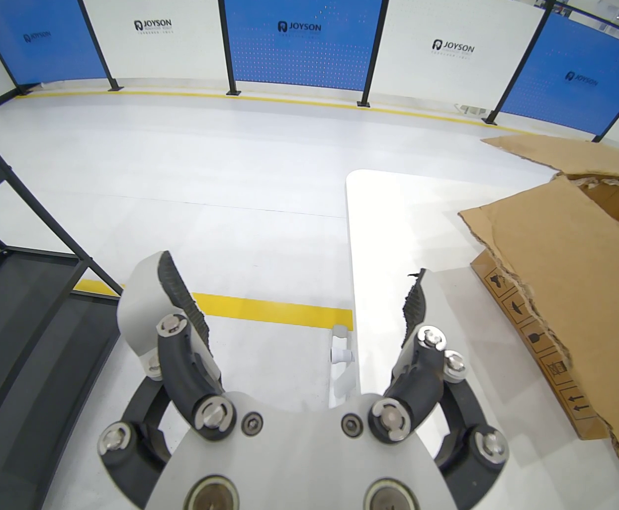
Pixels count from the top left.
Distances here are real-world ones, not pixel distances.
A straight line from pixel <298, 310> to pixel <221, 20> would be 2.66 metres long.
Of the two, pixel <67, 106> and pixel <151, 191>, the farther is pixel <67, 106>.
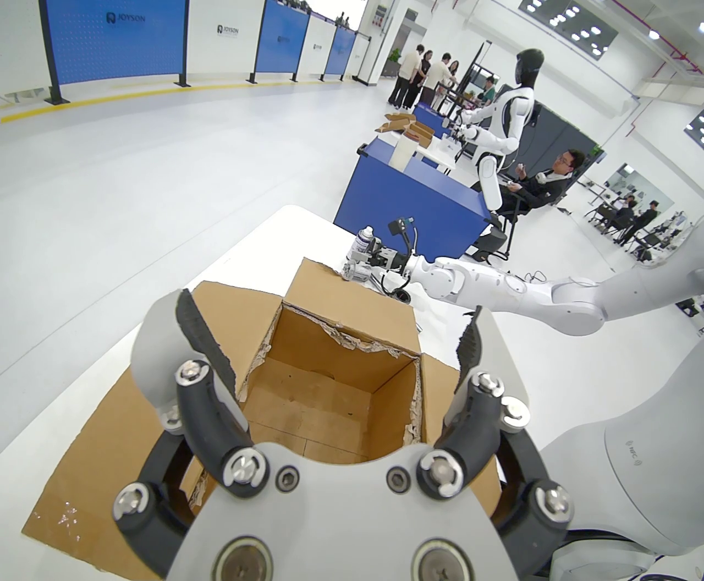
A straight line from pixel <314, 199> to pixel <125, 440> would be 2.24 metres long.
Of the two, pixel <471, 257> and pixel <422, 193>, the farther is pixel <471, 257>.
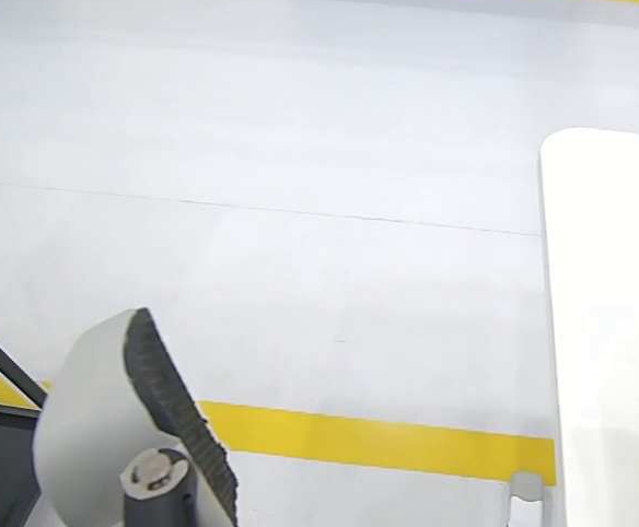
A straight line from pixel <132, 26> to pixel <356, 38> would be 0.86 metres long.
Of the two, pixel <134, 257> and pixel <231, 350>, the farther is pixel <134, 257>.
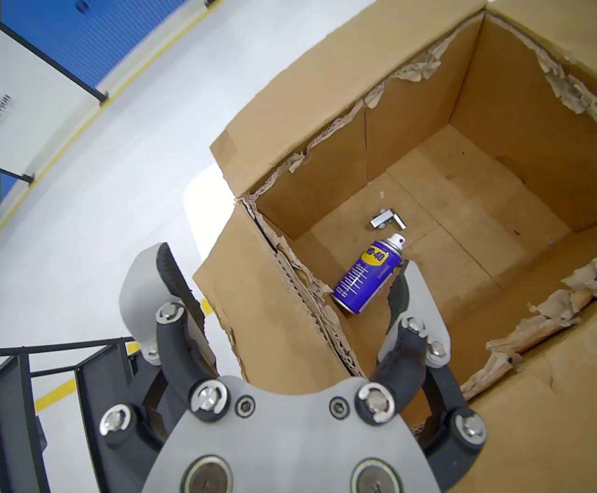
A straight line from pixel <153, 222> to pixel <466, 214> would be 1.63 metres long.
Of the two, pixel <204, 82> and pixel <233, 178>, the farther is pixel <204, 82>.
